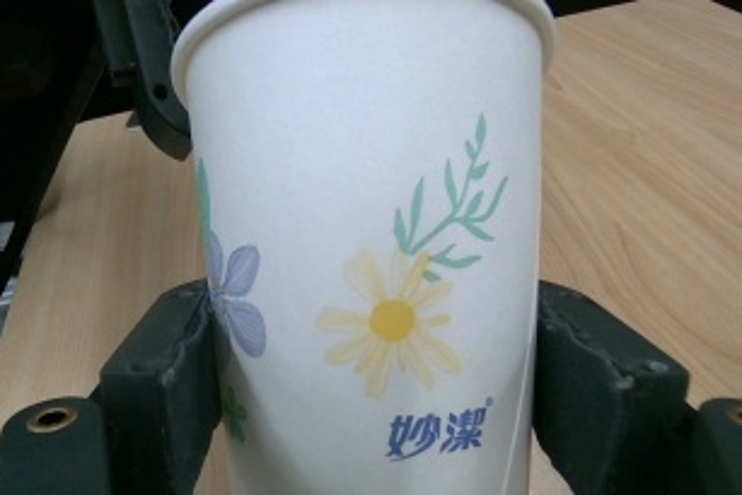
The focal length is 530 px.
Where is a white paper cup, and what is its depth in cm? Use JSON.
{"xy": [358, 100], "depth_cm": 6.5}
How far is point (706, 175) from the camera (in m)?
0.313
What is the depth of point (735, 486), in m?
0.053
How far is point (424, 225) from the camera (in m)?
0.067
